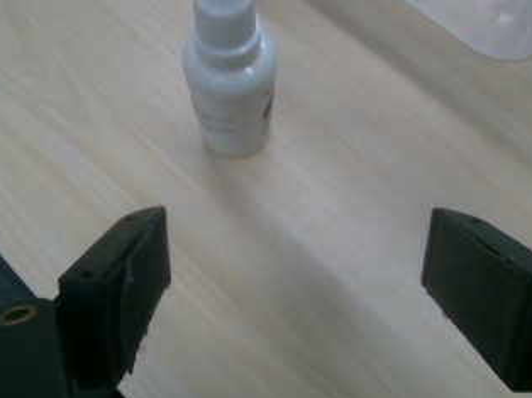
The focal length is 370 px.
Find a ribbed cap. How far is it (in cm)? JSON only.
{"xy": [224, 24], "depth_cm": 9.7}
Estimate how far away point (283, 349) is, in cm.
13.9
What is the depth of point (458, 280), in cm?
8.6
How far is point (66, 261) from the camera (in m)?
0.15
